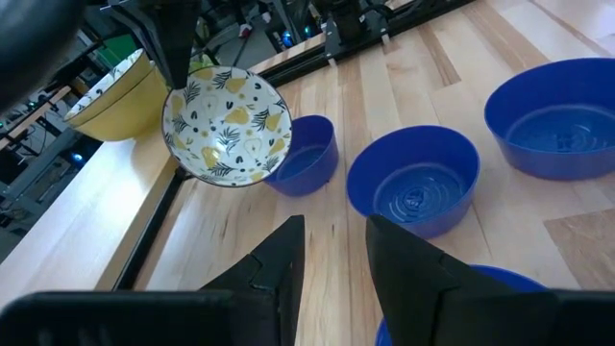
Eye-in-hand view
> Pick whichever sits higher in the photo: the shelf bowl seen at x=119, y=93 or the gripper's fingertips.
The shelf bowl seen at x=119, y=93 is higher in the photo.
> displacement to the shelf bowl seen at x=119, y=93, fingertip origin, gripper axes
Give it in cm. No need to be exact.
Relative to the gripper's fingertips, the shelf bowl seen at x=119, y=93 is positioned 21 cm left, 3 cm up and 23 cm forward.
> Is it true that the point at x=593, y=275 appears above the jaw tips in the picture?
No.
